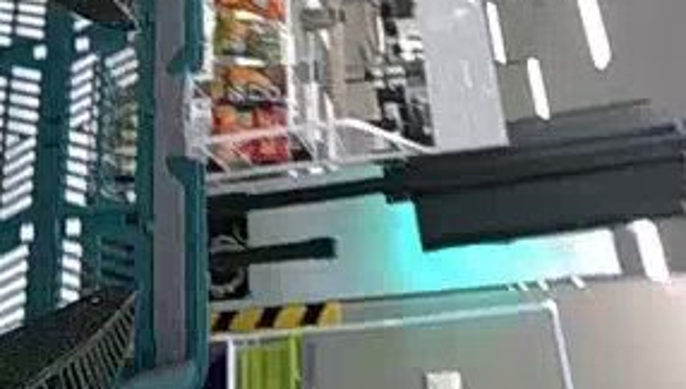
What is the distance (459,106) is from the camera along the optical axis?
1462 millimetres

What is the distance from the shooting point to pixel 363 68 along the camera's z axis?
834.7 centimetres

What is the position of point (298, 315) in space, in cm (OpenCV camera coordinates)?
(-18.1, 48.9, 216.5)

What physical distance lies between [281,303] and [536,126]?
50.15 inches

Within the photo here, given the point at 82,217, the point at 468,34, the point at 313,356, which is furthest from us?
the point at 313,356

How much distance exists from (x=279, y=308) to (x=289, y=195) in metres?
0.88

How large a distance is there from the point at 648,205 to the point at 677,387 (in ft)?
2.80

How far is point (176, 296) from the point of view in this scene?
0.41 m

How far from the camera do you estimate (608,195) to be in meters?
1.37

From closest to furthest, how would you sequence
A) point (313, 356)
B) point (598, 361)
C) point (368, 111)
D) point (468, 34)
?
point (468, 34)
point (598, 361)
point (313, 356)
point (368, 111)

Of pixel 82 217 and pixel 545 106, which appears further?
pixel 545 106

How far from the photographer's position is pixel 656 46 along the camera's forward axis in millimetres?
3132

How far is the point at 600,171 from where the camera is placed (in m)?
1.35

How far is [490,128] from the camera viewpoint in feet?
4.69

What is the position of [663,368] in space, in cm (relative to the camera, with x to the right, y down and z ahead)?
(111.1, 60.1, 184.3)

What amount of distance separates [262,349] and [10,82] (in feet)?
4.97

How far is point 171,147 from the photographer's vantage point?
0.44m

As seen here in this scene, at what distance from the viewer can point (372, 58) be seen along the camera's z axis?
858.0 centimetres

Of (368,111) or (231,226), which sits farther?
(368,111)

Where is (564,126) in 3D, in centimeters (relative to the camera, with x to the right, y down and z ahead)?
(62.0, -19.2, 144.2)

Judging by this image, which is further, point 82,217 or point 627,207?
point 627,207

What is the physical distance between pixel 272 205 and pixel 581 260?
1254mm

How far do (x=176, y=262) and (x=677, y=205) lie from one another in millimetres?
1380
